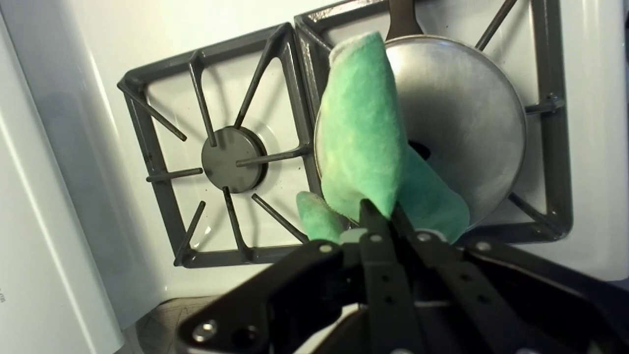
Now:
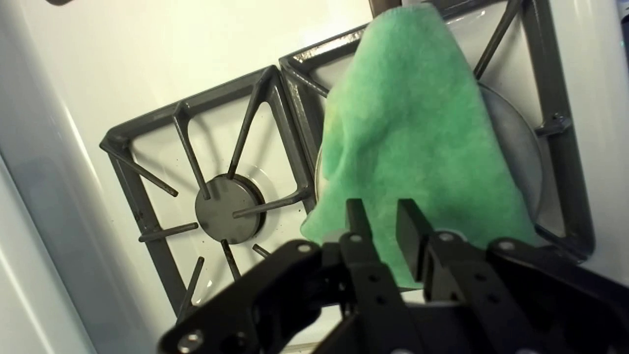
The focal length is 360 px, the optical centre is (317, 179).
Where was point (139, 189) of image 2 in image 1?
[150, 130]
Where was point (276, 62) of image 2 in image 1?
[291, 19]
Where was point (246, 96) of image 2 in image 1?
[260, 50]
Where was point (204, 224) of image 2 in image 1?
[208, 171]
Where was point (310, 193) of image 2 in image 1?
[310, 150]
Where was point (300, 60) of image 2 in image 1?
[315, 19]
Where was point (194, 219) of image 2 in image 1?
[199, 165]
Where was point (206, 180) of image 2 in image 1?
[214, 129]
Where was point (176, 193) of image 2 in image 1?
[184, 138]
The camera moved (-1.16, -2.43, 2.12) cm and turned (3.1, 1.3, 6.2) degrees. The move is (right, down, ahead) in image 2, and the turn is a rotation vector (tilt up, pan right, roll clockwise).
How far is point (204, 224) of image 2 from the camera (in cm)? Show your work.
In image 1: (208, 171)
Lens distortion: small
With the camera's turn undone = (208, 171) rotated by (-3.1, -1.3, -6.2) degrees = (200, 203)
Parallax in y = 203 - 224 = -21 px
Pixels from centre = 203 - 179 = 24 px
Depth = (focal length · move down - pixels from centre · move ahead) / parallax = (360 · (-2.43) - 24 · 2.12) / (-21) = (-874.8 - 50.88) / (-21) = -925.68 / (-21) = 44.1 cm
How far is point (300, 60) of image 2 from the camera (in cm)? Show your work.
In image 1: (315, 19)
Lens distortion: small
With the camera's turn undone = (315, 19) rotated by (-3.1, -1.3, -6.2) degrees = (291, 43)
Parallax in y = 43 - 60 = -17 px
Pixels from centre = 43 - 179 = -136 px
Depth = (focal length · move down - pixels from centre · move ahead) / parallax = (360 · (-2.43) - (-136) · 2.12) / (-17) = (-874.8 - (-288.32)) / (-17) = -586.48 / (-17) = 34.5 cm
